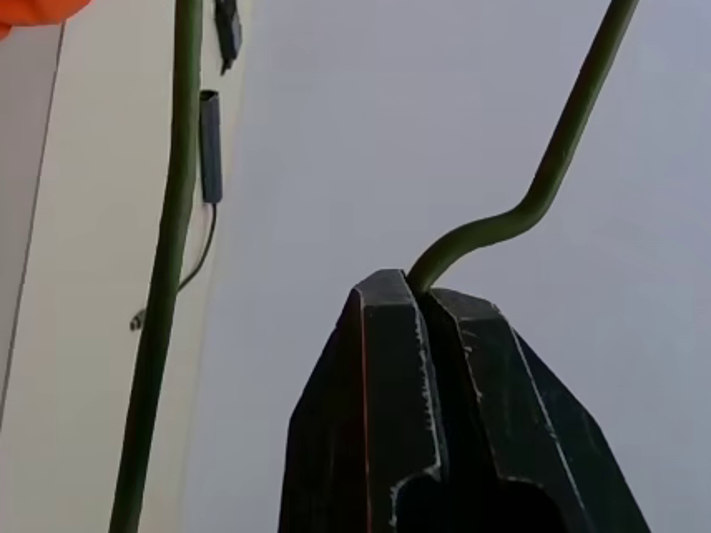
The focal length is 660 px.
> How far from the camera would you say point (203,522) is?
63.7 cm
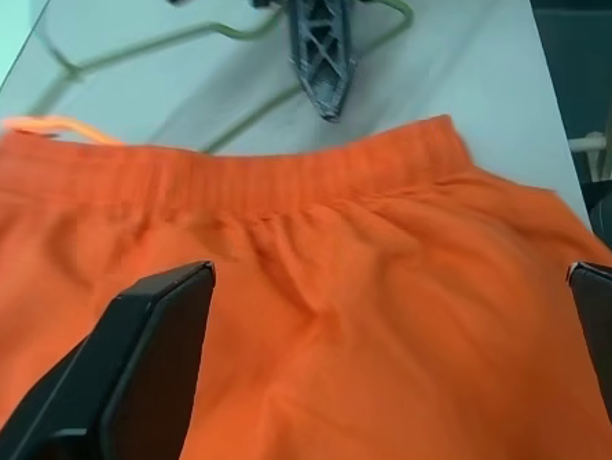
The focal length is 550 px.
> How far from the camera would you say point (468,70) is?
29.6 cm
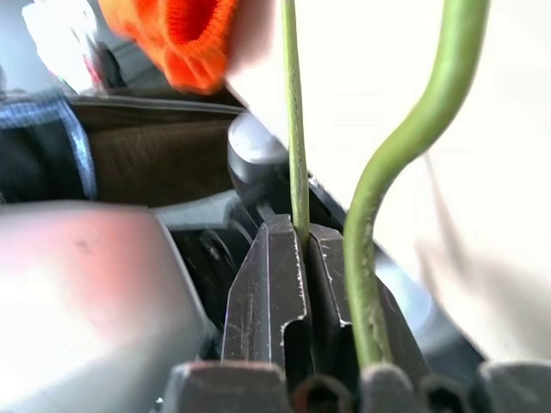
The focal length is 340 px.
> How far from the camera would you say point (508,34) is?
8.2 cm
